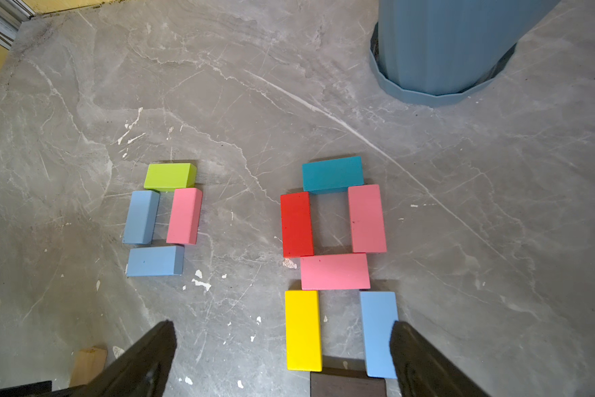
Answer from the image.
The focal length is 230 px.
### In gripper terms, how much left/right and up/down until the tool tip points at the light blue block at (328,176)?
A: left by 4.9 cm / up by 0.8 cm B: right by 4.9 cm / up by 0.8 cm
B: right by 4.9 cm / up by 0.8 cm

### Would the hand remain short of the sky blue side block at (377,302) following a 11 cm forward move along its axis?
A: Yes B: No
B: No

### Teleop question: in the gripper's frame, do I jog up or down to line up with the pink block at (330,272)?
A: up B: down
B: down

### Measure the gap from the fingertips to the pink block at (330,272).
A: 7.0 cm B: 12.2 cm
B: 12.2 cm

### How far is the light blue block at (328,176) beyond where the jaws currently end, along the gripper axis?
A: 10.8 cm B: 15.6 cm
B: 15.6 cm

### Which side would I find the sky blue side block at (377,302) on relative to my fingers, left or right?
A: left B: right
B: right

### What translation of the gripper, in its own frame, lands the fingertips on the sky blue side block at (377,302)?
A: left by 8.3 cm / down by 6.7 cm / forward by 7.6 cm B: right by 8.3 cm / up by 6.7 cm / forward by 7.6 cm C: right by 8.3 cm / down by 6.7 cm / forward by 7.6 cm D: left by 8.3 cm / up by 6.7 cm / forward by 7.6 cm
C: right by 8.3 cm / down by 6.7 cm / forward by 7.6 cm

